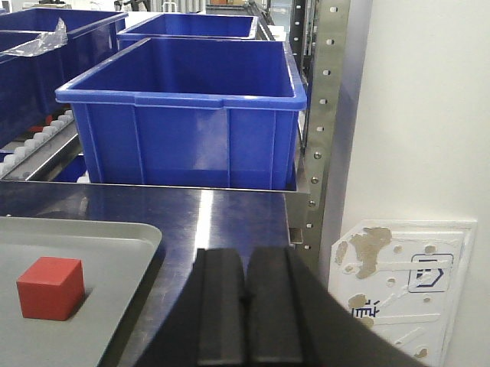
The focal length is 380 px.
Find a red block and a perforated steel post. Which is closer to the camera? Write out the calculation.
Red block: pixel (50, 287), depth: about 29.1 cm
Perforated steel post: pixel (325, 115), depth: about 67.4 cm
Depths: 29.1 < 67.4
Closer to the camera: red block
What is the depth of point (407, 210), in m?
0.820
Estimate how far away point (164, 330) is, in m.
0.081
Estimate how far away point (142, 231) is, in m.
0.422
